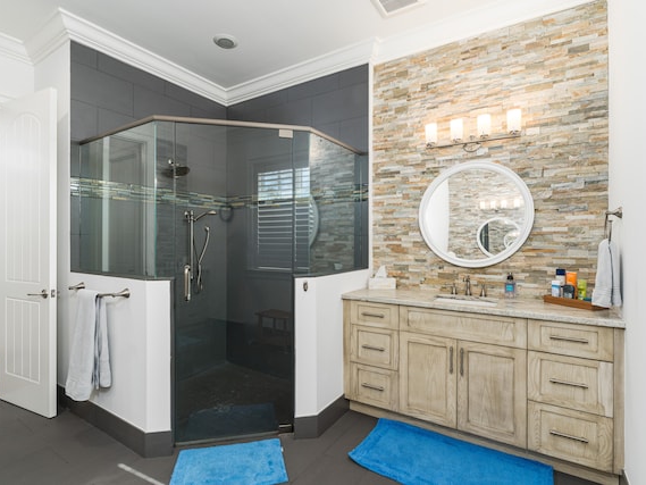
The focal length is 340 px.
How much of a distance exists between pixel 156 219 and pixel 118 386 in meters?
1.12

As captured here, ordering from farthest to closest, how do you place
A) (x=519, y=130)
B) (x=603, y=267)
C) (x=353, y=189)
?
(x=353, y=189) > (x=519, y=130) > (x=603, y=267)

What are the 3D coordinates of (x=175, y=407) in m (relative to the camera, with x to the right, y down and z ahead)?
(-0.93, 1.04, 2.16)

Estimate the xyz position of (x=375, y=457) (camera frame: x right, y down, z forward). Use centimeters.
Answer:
(31, 130, 209)

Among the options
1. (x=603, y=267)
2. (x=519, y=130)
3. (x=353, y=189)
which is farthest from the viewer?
(x=353, y=189)

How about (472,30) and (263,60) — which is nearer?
(472,30)

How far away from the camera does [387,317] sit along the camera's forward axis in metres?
2.49

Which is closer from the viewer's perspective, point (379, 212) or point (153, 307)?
point (153, 307)

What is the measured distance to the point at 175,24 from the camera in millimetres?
2644

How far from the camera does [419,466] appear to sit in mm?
2004

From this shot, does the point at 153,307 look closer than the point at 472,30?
Yes

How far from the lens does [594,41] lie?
7.57 ft

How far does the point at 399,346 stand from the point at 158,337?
1.60 metres

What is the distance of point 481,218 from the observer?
2.67 m

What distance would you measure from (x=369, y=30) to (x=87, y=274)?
9.47 ft

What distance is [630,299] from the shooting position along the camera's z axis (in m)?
1.70

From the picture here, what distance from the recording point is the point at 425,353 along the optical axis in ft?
7.71

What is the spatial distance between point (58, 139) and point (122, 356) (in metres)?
1.79

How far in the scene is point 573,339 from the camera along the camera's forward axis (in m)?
1.91

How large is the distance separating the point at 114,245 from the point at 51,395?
3.97 feet

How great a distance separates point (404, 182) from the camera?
2.96m

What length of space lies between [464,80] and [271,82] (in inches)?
73.0

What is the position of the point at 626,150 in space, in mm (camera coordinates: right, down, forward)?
(1554, -471, 1803)
